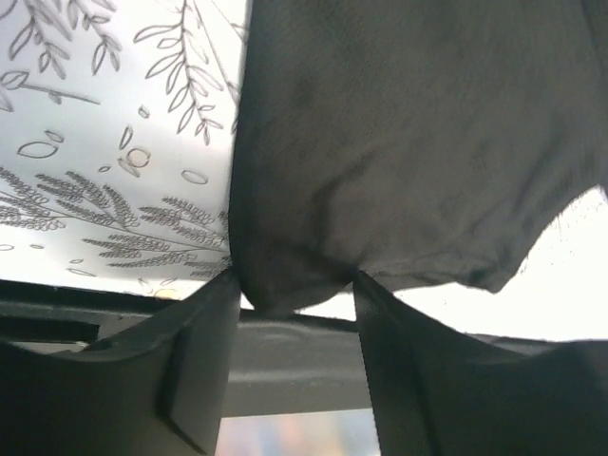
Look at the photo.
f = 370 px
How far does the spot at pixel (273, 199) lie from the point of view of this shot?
0.120 metres
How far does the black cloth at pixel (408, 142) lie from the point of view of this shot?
0.118 metres
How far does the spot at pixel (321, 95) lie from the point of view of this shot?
0.099 metres
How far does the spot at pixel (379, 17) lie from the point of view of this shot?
0.088 metres
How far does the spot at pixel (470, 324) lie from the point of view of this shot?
0.254 metres
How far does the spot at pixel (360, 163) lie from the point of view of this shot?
0.118 metres
